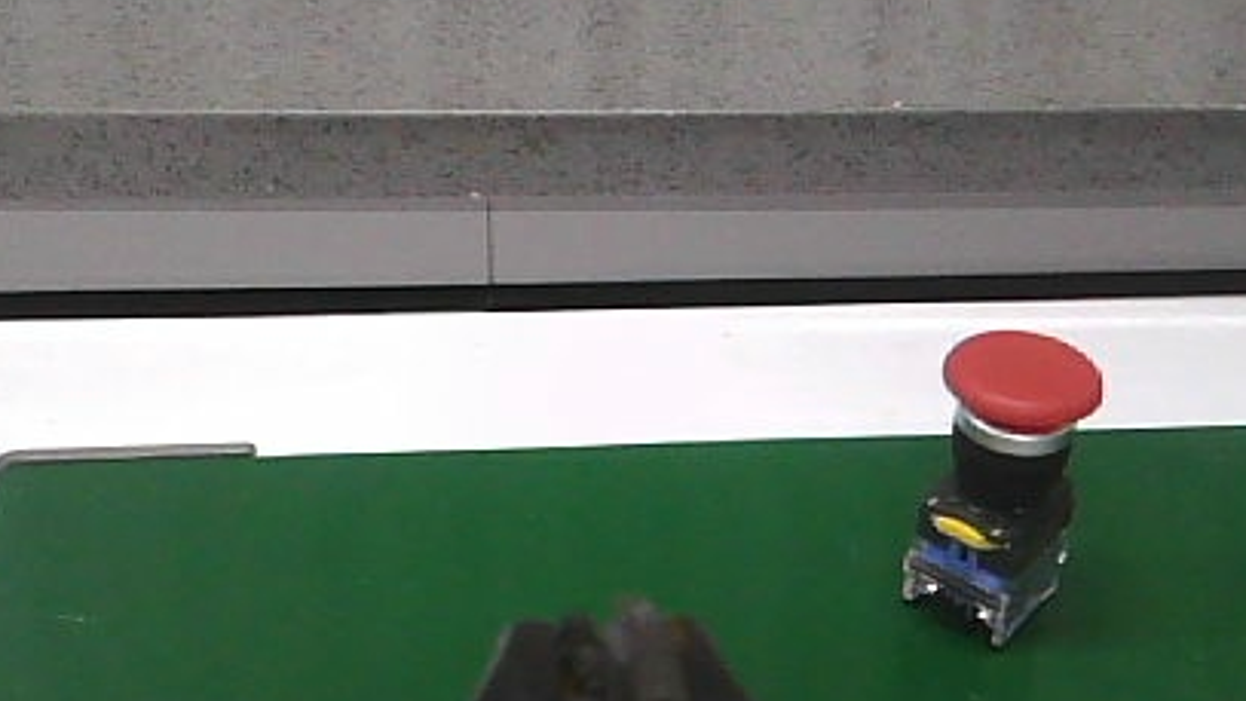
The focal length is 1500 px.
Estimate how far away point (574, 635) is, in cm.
11.6
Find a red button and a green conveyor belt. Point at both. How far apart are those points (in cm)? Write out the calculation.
Red button: at (1020, 381), depth ≈ 36.6 cm
Green conveyor belt: at (191, 656), depth ≈ 38.8 cm
Gap in the image plane ≈ 22.0 cm
Depth gap = 38.8 - 36.6 = 2.2 cm
Total distance = √(gap in the image plane² + depth gap²) = √(22.0² + 2.2²) = 22.1 cm
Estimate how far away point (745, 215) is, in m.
0.649
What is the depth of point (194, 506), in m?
0.439
